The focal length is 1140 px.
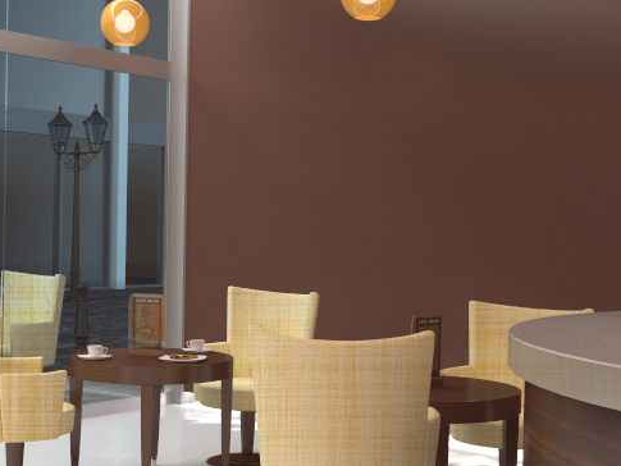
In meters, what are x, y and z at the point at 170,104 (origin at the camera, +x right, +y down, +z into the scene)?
(-1.07, -0.99, 8.75)

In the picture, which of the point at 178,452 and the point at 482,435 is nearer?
the point at 482,435

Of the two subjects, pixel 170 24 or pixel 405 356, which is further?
pixel 170 24

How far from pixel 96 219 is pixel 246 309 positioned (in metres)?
1.70

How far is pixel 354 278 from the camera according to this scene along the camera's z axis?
7.85 meters

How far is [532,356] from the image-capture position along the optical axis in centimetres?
290

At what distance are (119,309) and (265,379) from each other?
428cm

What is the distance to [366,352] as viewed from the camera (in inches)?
161

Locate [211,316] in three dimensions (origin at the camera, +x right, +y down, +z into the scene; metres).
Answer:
(-0.75, 0.64, 8.64)

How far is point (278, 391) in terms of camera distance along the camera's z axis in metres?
4.21

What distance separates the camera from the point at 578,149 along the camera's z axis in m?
6.70

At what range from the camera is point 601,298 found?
6569 millimetres

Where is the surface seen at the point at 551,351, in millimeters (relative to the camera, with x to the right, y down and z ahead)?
(591, 291, 2780)

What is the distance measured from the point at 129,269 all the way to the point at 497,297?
9.34 feet

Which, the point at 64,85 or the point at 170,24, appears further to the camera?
the point at 170,24

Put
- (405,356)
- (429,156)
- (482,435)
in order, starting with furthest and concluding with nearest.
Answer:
(429,156) → (482,435) → (405,356)

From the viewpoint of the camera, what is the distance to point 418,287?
751 centimetres

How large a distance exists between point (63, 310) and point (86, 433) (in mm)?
919

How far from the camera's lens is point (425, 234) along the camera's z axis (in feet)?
24.5

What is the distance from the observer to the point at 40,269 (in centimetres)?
775

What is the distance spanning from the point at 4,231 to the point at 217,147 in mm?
1834

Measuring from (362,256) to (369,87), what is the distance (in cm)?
116

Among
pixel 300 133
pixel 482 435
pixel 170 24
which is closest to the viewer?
pixel 482 435
